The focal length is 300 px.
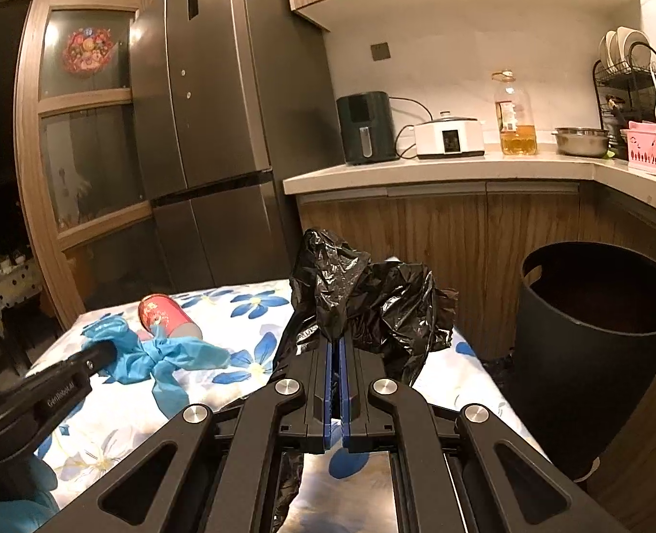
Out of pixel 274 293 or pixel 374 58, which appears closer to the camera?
pixel 274 293

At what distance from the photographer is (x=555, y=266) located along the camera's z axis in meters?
0.316

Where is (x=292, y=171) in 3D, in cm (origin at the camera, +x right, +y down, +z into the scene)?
(-12.8, -33.7, 100.6)

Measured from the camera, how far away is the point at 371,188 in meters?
0.855

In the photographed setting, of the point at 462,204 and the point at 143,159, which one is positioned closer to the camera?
the point at 462,204

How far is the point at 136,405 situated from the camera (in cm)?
25.0

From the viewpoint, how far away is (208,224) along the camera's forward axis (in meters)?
1.024

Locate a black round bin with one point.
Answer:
[594, 337]

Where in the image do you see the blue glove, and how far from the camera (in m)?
[164,360], 0.195 m

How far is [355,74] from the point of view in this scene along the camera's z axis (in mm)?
1202

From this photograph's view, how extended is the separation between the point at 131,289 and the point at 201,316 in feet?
3.498

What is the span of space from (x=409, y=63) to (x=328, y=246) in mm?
1376

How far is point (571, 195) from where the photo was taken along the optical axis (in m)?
0.593

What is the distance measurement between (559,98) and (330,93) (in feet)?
3.622

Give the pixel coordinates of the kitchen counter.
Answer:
(435, 167)

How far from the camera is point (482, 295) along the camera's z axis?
82.9 centimetres

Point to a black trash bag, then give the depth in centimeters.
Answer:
(376, 303), 12.7 centimeters

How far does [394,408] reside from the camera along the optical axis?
73 mm

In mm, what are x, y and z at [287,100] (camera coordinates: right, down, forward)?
(-151, -606, 946)

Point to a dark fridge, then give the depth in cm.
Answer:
(221, 119), 81.7 cm

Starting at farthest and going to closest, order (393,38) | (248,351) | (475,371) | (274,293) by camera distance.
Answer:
(393,38) > (274,293) > (248,351) > (475,371)

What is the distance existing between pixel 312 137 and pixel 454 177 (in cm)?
63.0

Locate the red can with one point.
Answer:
[164, 320]
